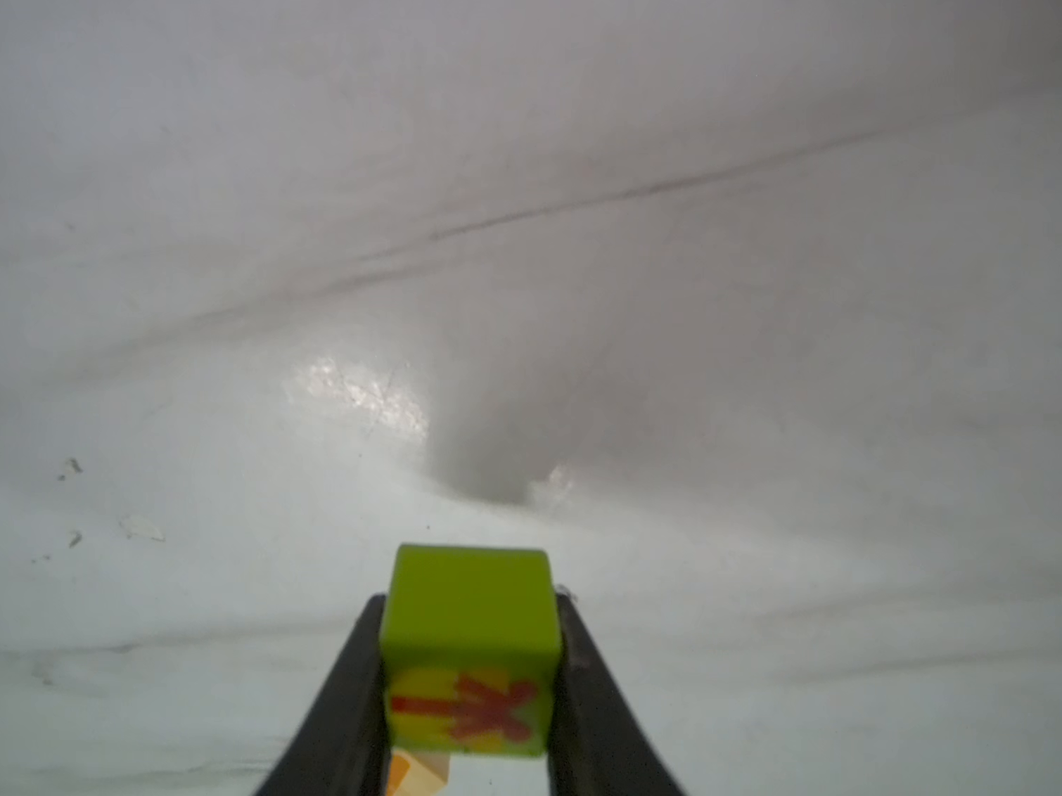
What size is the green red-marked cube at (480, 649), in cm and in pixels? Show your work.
True size ≈ 2.9 cm
Edges: (381, 646), (561, 653)
Size in pixels = √((561 - 381)² + (653 - 646)²) = 180 px
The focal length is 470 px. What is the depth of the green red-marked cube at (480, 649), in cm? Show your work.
Depth = focal length × true size / size in pixels = 470 × 2.9 / 180 = 7.6 cm
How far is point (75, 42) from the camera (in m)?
0.093
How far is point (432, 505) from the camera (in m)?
0.123
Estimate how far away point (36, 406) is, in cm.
12.5
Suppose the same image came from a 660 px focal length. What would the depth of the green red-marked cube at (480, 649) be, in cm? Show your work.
Depth = focal length × true size / size in pixels = 660 × 2.9 / 180 = 10.6 cm
